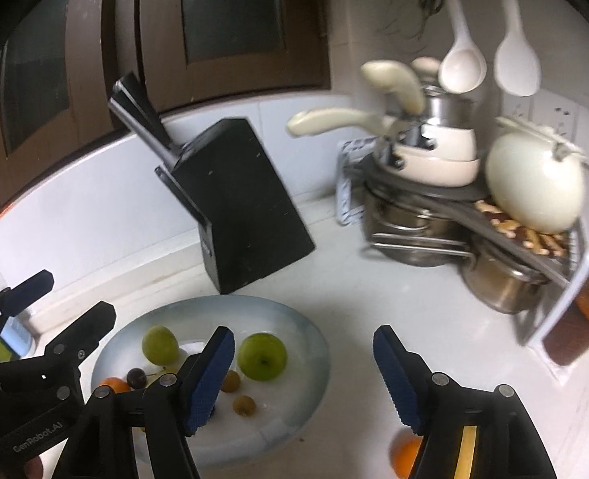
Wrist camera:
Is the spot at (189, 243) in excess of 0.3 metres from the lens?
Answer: Yes.
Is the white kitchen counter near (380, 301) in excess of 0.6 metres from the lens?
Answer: No.
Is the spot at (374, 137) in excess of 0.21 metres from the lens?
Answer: Yes.
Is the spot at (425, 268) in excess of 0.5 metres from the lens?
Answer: No.
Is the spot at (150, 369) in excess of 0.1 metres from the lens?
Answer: Yes.
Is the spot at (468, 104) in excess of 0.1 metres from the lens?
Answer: Yes.
